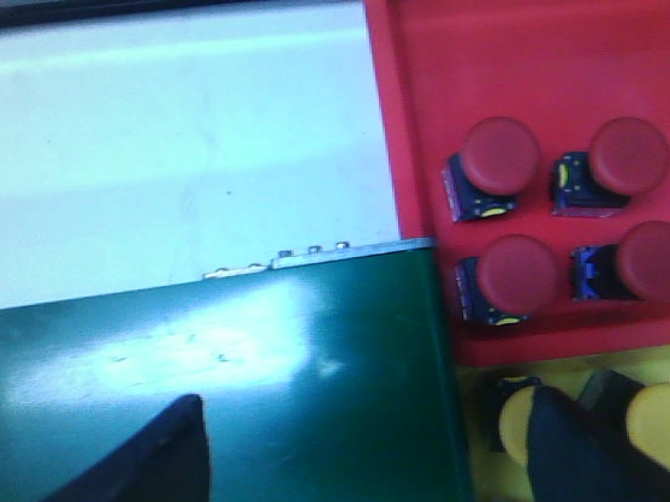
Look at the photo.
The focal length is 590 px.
Which side of the red tray @ (565, 66) do I nudge, right or left, so it ends up closer to the middle of the image?
right
In a selfie-style mirrored version of this photo, is the red button @ (502, 150) on the left side?
yes
